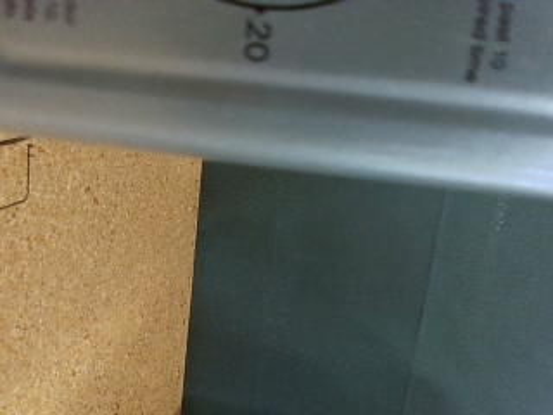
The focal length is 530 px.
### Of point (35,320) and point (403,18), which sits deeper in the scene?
point (35,320)

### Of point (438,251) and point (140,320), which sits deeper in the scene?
point (438,251)

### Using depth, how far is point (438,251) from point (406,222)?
33 millimeters

